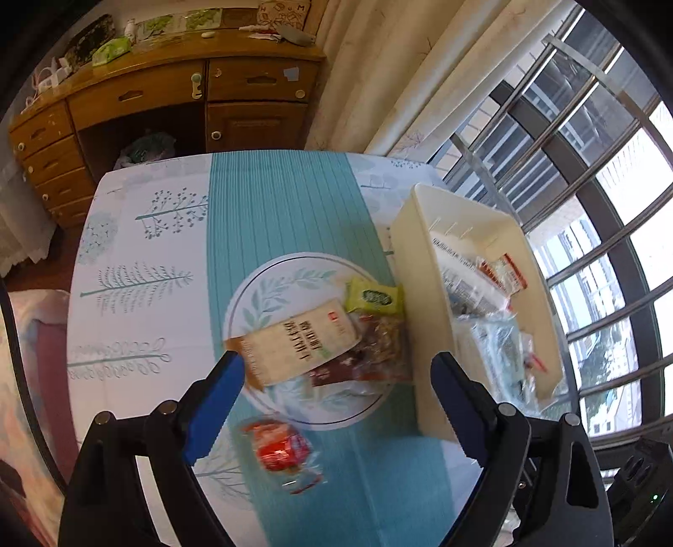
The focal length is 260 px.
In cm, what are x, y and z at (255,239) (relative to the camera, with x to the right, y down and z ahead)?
(-9.6, -5.7, 30.4)

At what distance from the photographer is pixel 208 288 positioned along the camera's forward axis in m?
0.262

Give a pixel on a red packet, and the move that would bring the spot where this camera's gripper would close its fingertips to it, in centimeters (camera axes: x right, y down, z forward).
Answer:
(280,448), offset (-4.7, 10.7, 6.1)

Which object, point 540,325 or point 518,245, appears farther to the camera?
point 518,245

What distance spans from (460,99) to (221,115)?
689mm

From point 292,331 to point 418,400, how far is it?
0.528ft

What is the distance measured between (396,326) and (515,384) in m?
0.156

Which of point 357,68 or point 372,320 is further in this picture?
point 357,68

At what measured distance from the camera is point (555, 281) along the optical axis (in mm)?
354

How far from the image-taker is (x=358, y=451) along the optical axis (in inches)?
9.28

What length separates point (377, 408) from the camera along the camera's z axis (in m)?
0.261

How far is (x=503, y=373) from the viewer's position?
220 mm

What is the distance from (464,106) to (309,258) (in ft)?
1.202

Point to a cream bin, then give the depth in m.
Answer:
(414, 303), 0.292 m

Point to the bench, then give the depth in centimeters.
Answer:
(278, 211), 33.0 centimeters

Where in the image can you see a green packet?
(372, 297)

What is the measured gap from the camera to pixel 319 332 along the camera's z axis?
0.860 ft

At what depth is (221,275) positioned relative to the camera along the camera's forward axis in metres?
0.273

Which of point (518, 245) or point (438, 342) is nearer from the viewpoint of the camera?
point (438, 342)

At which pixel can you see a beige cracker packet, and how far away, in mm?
(299,347), 249 mm

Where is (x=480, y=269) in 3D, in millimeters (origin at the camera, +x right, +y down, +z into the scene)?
(215, -24, 341)

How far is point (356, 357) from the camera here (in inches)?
10.19
